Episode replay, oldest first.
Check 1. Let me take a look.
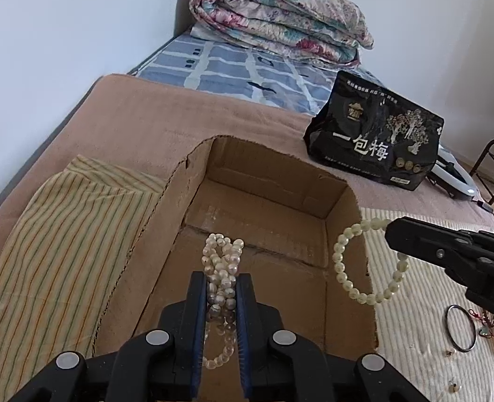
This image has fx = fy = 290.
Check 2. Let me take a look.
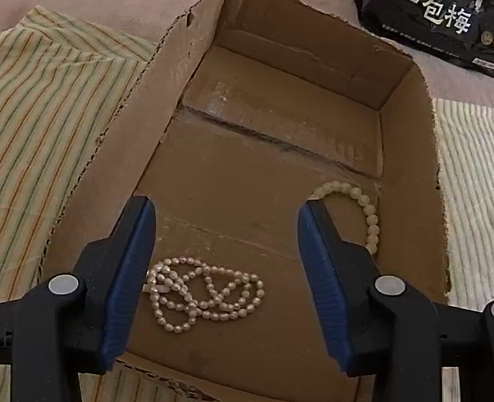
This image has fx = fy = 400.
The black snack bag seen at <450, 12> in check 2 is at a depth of fifteen inches.
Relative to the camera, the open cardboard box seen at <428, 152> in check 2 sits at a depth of nine inches.
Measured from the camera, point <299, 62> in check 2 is twelve inches away.
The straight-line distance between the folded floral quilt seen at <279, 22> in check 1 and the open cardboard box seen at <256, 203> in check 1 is thirty-seven inches.
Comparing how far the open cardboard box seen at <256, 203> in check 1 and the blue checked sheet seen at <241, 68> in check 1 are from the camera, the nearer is the open cardboard box.
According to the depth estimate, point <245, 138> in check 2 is eleven inches from the camera.
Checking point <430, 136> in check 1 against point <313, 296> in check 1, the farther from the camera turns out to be point <430, 136> in check 1.
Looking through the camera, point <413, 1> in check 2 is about fourteen inches away.
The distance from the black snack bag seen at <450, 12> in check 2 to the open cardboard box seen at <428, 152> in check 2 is ten inches.
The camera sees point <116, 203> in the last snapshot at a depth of eight inches.
